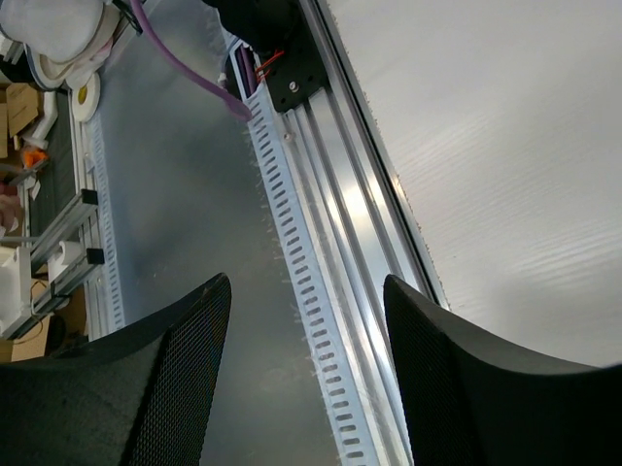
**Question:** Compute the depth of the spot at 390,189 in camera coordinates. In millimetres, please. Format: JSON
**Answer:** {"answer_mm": 340}

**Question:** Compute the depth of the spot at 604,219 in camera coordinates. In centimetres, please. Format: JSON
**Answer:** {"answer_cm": 24.5}

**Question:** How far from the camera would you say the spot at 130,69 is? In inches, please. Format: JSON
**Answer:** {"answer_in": 25.9}

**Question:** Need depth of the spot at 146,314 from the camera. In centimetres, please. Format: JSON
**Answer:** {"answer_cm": 55.2}

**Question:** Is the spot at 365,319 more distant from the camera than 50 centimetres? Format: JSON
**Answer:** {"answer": false}

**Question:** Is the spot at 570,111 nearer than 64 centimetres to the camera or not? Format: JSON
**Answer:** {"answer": true}

